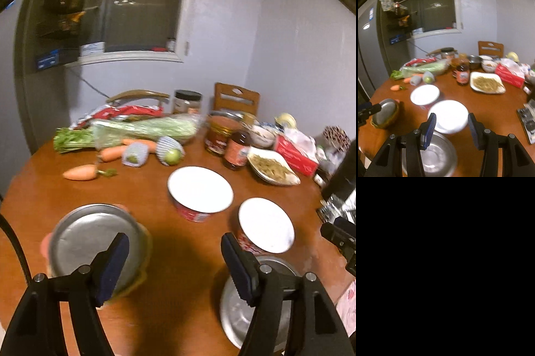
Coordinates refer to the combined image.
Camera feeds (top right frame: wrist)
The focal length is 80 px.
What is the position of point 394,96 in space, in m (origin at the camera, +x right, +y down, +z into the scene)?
(-0.290, 0.040, 0.400)

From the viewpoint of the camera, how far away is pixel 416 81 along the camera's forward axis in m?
0.435

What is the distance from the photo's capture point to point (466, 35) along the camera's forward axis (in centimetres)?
114.9

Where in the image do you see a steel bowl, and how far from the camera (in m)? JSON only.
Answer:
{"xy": [439, 154], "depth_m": 0.176}

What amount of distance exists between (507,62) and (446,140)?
0.468m

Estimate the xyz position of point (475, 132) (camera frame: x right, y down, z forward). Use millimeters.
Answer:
(29, 44, 72)

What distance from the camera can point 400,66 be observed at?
110.3 cm

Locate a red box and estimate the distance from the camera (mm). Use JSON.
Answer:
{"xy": [509, 76], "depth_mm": 354}

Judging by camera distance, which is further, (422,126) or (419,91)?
(419,91)

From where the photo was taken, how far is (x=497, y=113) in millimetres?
259

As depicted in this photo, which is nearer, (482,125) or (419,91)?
(482,125)

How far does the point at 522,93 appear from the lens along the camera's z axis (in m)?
0.309

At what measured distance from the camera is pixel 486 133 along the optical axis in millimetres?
66

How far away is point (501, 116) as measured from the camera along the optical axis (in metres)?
0.244

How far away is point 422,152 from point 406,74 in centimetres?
45.1

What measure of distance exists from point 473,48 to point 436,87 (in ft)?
4.130

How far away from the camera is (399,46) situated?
3.346ft

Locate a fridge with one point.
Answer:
[362,56]

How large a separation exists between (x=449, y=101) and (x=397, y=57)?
115.3 cm

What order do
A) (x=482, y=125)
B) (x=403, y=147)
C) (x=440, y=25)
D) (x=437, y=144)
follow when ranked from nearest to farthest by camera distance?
1. (x=403, y=147)
2. (x=482, y=125)
3. (x=437, y=144)
4. (x=440, y=25)
